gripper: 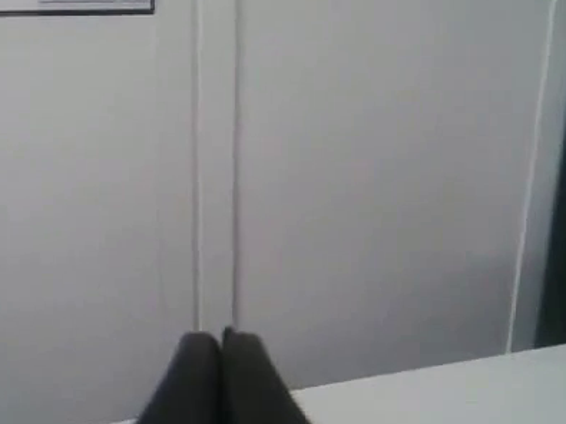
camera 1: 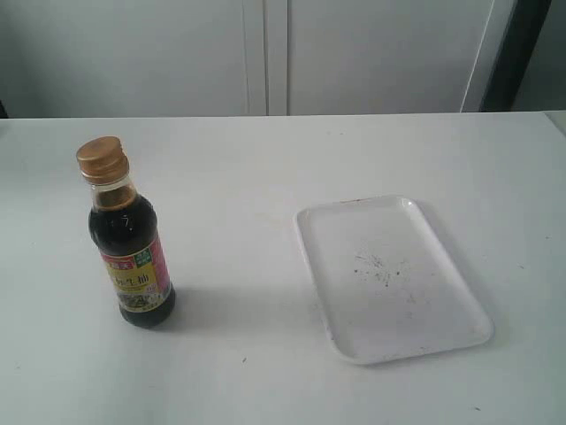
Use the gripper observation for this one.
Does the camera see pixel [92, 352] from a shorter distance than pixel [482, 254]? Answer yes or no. yes
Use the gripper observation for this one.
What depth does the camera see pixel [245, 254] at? 1.09 meters
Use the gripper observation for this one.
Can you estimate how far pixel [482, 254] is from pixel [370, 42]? 0.44 meters
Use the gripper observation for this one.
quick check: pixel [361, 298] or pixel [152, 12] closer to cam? pixel [152, 12]
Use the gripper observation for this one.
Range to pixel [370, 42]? 1.05 meters
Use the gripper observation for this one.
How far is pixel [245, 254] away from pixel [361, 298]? 0.23 meters
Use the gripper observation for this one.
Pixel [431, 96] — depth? 1.12 meters
